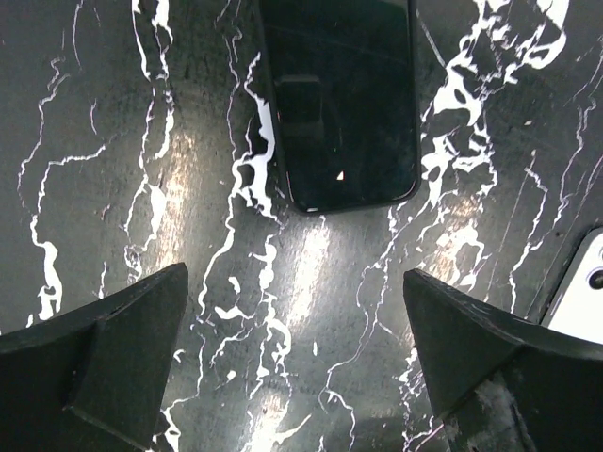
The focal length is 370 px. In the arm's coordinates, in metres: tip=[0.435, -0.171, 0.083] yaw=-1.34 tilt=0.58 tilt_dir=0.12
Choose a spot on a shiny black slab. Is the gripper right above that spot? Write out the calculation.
Shiny black slab: at (339, 104)
Where the gripper would land: (291, 228)
Gap right in the image ≈ 0.025 m
Gap up in the image ≈ 0.069 m
Image right, in the arm's axes = (cos(yaw), sin(yaw)) = (cos(-1.34), sin(-1.34)) = (0.229, -0.973)
Image up, in the arm's axes = (-sin(yaw), cos(yaw)) = (0.973, 0.229)
Move = gap right × image right + gap up × image up = 0.025 × (0.229, -0.973) + 0.069 × (0.973, 0.229) = (0.073, -0.009) m
New position = tip + move = (0.435, -0.171) + (0.073, -0.009) = (0.508, -0.180) m
Length of the move = √(0.073² + (-0.009)²) = 0.074 m
Lined up (within 0.02 m)? 0.074 ≥ 0.02, so no
